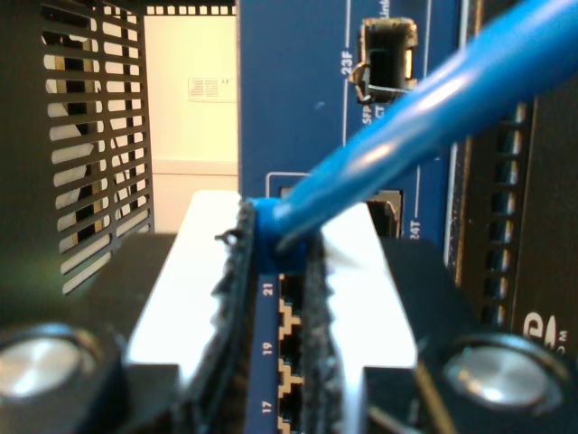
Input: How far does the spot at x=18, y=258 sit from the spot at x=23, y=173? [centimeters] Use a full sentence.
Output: The spot at x=18, y=258 lies at a distance from the spot at x=23, y=173 of about 4.7 centimetres.
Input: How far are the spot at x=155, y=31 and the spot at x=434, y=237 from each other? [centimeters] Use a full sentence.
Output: Measured point to point, the spot at x=155, y=31 and the spot at x=434, y=237 are 242.3 centimetres apart.
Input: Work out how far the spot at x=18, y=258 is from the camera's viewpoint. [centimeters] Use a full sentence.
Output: The depth of the spot at x=18, y=258 is 30.6 centimetres.
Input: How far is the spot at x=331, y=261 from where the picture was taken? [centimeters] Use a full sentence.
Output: The spot at x=331, y=261 lies at roughly 8.6 centimetres from the camera.
